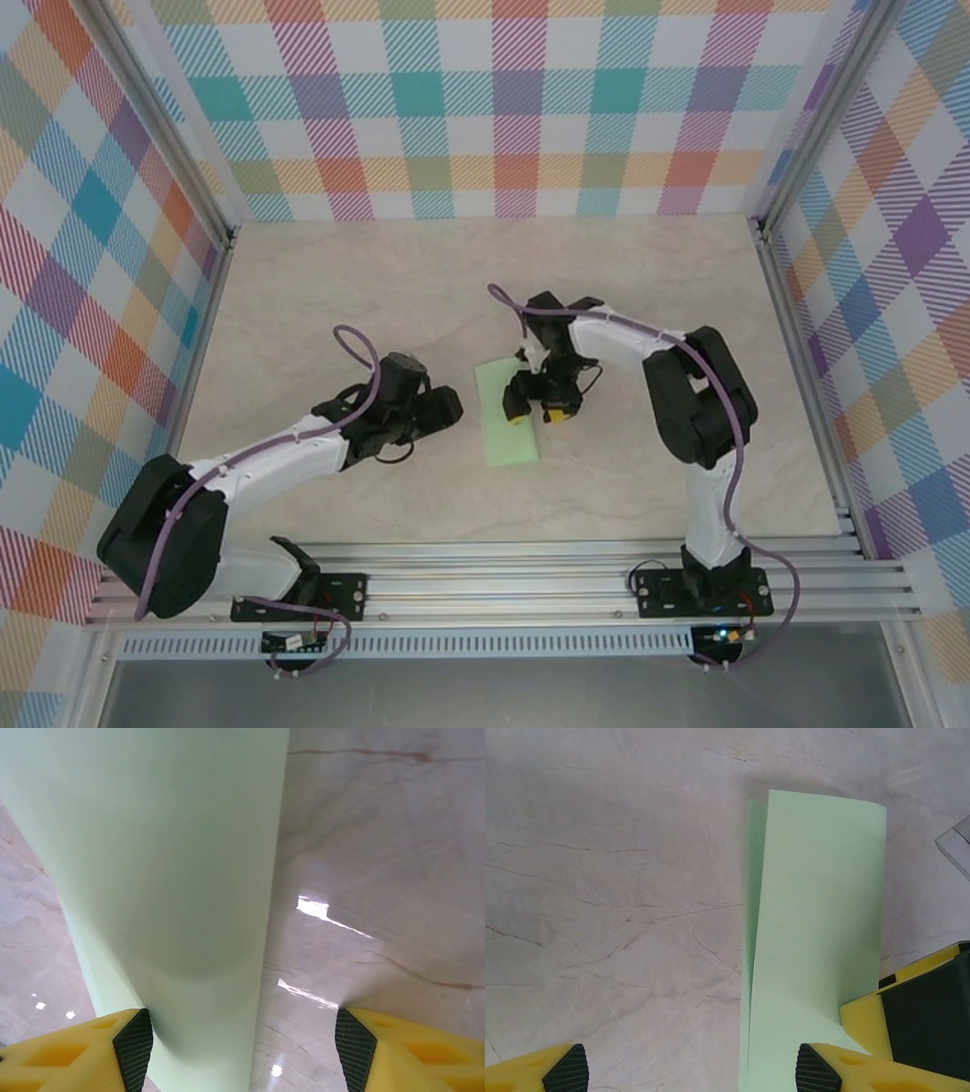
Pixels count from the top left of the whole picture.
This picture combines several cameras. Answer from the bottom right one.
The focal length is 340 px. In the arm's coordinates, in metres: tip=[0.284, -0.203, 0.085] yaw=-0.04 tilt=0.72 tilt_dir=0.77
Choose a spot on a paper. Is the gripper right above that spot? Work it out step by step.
Paper: pixel (814, 941)
Going straight down, the gripper lands at: (612, 1017)
Offset right in the picture: about 0.120 m
Offset up in the picture: about 0.034 m
Picture right, in the arm's axes = (cos(yaw), sin(yaw)) = (cos(-0.04), sin(-0.04)) = (0.999, -0.040)
Picture up, in the arm's axes = (-sin(yaw), cos(yaw)) = (0.040, 0.999)
Move = offset right * picture right + offset up * picture up = 0.120 * (0.999, -0.040) + 0.034 * (0.040, 0.999) = (0.121, 0.029) m
New position = tip + move = (0.284, -0.203) + (0.121, 0.029) = (0.405, -0.174) m
Distance to move = sqrt(0.121^2 + 0.029^2) = 0.124 m
Lined up (within 0.02 m)? 0.124 >= 0.02, so no
